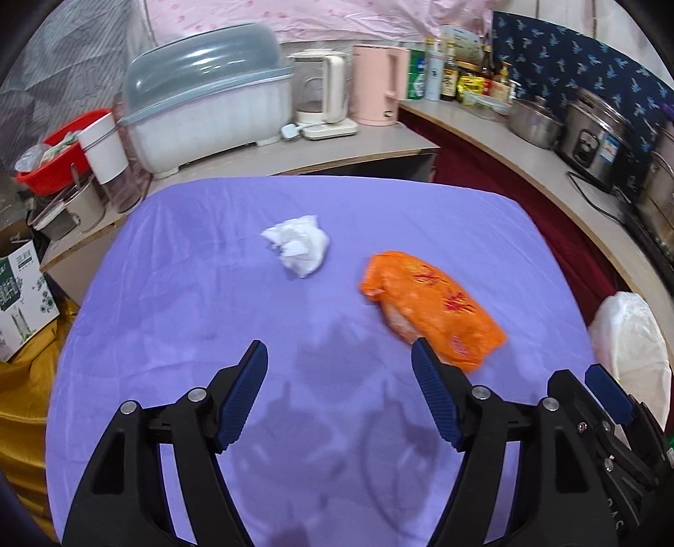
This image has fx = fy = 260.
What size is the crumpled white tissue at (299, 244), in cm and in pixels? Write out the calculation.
Physical span ≈ 5.7 cm
Edges: (285, 220), (315, 270)
Span in the image = √((315 − 285)² + (270 − 220)²) = 58 px
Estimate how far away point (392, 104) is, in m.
0.591
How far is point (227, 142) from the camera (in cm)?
48.0
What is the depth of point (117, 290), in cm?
23.1
